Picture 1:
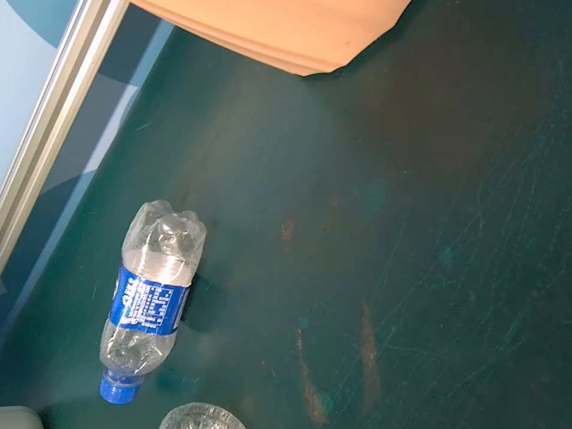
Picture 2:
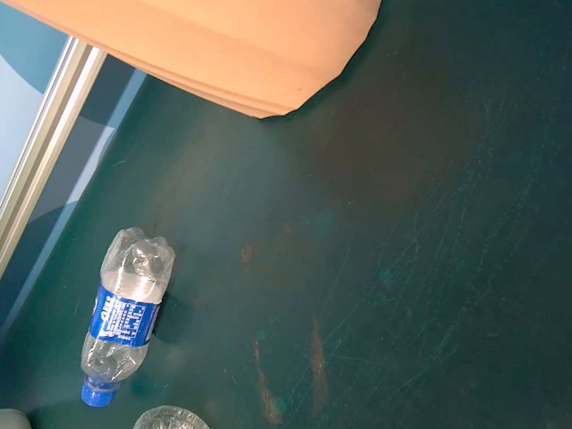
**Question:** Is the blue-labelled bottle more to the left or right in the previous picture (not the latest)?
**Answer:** left

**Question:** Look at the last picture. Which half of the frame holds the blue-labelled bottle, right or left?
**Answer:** left

